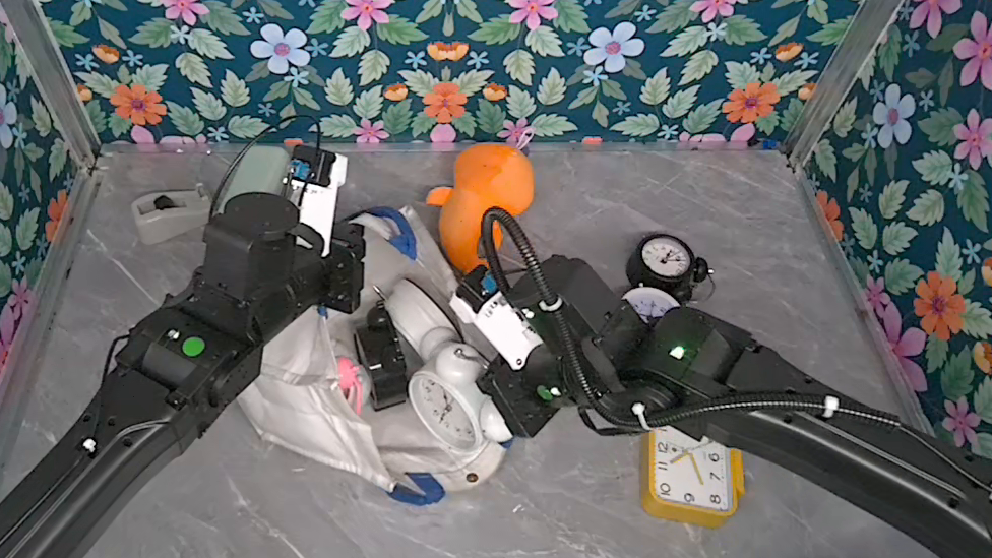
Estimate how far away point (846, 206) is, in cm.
115.2
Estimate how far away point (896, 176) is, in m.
1.04
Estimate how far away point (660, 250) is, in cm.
105.8
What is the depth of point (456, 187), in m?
1.11
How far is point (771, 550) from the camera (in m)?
0.84
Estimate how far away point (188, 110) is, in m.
1.22
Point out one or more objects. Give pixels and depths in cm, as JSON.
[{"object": "small white grey device", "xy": [160, 221], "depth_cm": 109.3}]
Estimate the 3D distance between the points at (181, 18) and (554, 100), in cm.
58.4
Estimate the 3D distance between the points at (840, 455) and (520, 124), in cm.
83.3
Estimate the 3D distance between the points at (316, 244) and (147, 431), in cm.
22.6
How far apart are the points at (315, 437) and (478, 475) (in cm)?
19.9
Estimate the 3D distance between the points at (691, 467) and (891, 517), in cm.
42.1
